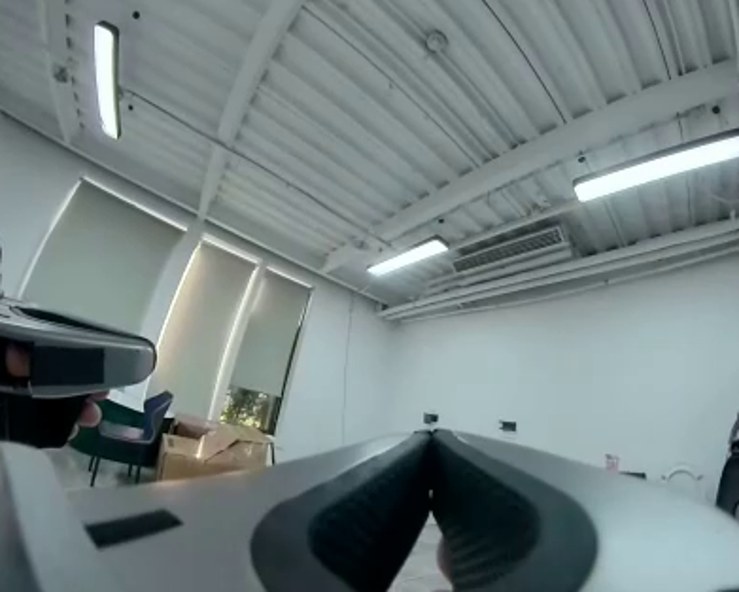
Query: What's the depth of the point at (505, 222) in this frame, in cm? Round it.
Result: 249 cm
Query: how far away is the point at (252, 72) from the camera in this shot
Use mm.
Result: 1525 mm
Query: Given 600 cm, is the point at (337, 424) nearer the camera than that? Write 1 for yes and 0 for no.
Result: 1
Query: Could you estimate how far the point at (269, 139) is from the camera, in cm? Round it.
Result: 229 cm
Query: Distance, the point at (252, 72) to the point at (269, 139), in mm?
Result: 770 mm
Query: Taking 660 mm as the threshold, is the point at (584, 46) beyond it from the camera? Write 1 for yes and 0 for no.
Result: 1
